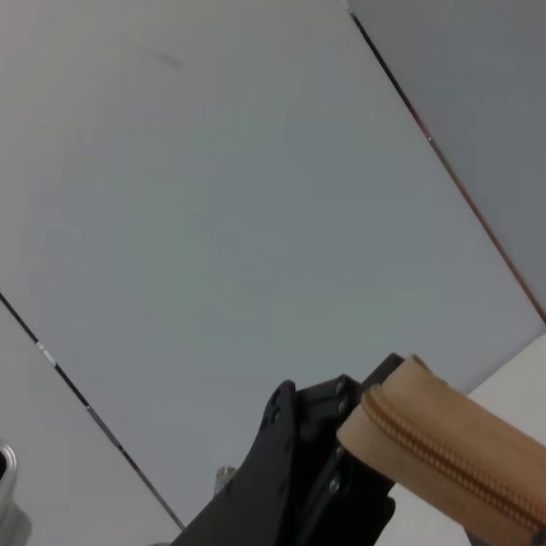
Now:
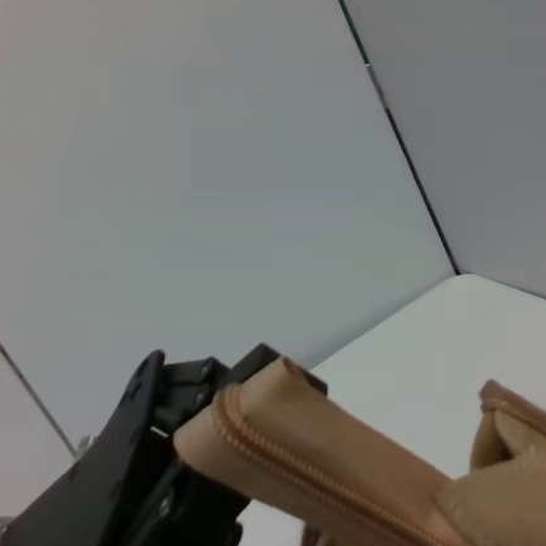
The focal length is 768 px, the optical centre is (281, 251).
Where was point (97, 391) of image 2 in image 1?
[212, 481]
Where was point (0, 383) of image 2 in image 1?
[122, 482]
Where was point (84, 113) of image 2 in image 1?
[176, 219]
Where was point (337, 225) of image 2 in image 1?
[423, 295]
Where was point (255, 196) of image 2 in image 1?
[340, 276]
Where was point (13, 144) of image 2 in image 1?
[116, 255]
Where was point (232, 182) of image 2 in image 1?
[317, 265]
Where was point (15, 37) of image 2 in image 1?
[111, 160]
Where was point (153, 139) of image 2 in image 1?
[240, 234]
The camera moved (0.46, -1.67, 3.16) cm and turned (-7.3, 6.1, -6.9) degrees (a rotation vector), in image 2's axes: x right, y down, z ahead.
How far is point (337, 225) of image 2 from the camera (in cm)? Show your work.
Same point in image 1: (423, 295)
Lens distortion: small
With the camera's turn undone = (423, 295) rotated by (7.3, -6.1, 6.9) degrees = (339, 209)
Shift in y = 209 - 225 = -16 px
Pixels from centre = 209 - 251 = -42 px
Depth = (focal length × move down - pixels from centre × move ahead) / shift = (768 × (-1.67) - (-42) × 3.16) / (-16) = (-1282.56 - (-132.72)) / (-16) = -1149.84 / (-16) = 71.9 cm
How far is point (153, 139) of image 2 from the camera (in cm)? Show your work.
Same point in image 1: (240, 234)
Lens distortion: small
With the camera's turn undone = (240, 234) rotated by (7.3, -6.1, 6.9) degrees = (165, 125)
Shift in y = 125 - 139 = -14 px
Pixels from centre = 125 - 251 = -126 px
Depth = (focal length × move down - pixels from centre × move ahead) / shift = (768 × (-1.67) - (-126) × 3.16) / (-14) = (-1282.56 - (-398.16)) / (-14) = -884.4 / (-14) = 63.2 cm
